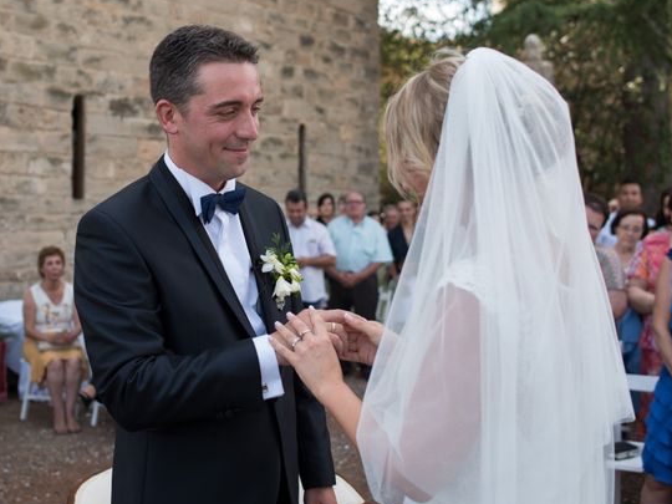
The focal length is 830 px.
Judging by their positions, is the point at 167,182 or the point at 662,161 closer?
the point at 167,182

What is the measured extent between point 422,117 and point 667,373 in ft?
9.97

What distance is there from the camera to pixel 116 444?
2.30m

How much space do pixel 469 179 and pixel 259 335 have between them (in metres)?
0.74

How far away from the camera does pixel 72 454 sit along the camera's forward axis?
6.38m

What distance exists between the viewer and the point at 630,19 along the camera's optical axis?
11.5 meters

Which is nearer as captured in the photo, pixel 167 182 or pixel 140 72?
pixel 167 182

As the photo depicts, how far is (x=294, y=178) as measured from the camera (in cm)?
1209

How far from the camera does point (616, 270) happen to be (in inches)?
218

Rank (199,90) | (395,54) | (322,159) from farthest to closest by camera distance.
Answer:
(395,54) > (322,159) > (199,90)

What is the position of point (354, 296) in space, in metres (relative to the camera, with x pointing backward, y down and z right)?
(-9.63, 0.52, 0.21)

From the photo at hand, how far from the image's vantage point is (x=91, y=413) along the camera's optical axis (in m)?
7.77

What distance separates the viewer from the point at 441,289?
71.6 inches

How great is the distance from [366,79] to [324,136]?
1.47 metres

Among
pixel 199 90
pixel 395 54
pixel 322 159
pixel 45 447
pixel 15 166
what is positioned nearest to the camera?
pixel 199 90

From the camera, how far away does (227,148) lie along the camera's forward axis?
7.16ft

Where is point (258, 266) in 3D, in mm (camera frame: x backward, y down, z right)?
(-2325, 42, -219)

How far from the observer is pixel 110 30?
9.49 metres

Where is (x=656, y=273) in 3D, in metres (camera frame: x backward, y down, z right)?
(-5.98, 0.15, 2.30)

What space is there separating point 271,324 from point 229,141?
52 cm

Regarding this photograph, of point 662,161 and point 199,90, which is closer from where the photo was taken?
point 199,90

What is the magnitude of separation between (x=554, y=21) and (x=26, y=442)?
9309mm

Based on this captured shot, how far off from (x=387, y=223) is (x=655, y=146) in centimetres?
578
